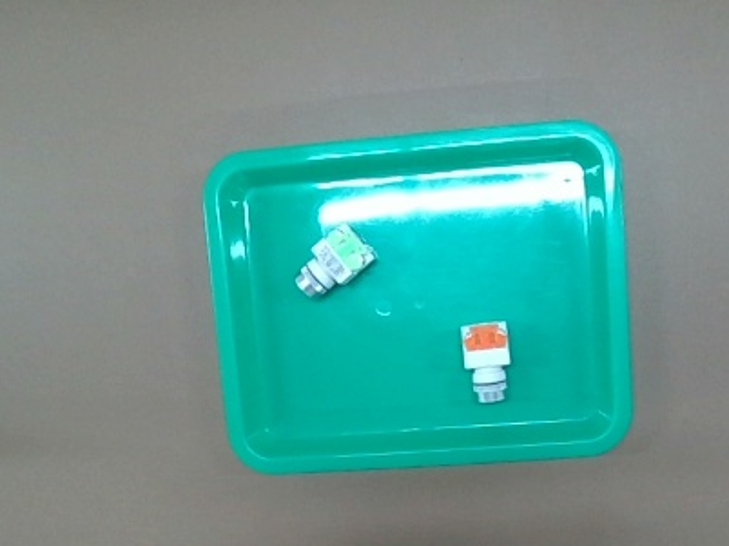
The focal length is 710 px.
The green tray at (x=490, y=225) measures 32.9 cm across.
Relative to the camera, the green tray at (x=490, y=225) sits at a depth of 57.7 cm.
